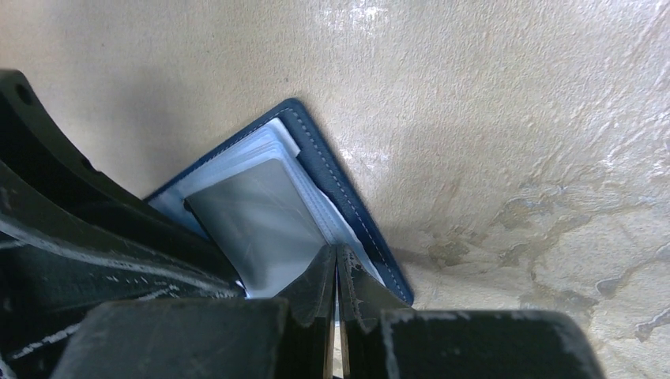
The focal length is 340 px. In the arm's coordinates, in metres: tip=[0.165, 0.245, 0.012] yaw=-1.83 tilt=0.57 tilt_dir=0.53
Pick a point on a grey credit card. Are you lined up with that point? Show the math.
Grey credit card: pixel (252, 213)
Going straight down, the gripper lands at: (346, 243)
Gap right in the picture ~ -0.046 m
Gap up in the picture ~ 0.009 m
Picture right, in the arm's axes = (cos(yaw), sin(yaw)) = (cos(-1.83), sin(-1.83)) = (-0.256, -0.967)
Picture up, in the arm's axes = (-sin(yaw), cos(yaw)) = (0.967, -0.256)
Move = gap right * picture right + gap up * picture up = -0.046 * (-0.256, -0.967) + 0.009 * (0.967, -0.256) = (0.020, 0.042) m
Target = tip + move = (0.165, 0.245) + (0.020, 0.042) = (0.185, 0.287) m
Distance to move = sqrt(0.020**2 + 0.042**2) = 0.047 m
Lined up (within 0.02 m)? 0.047 >= 0.02, so no
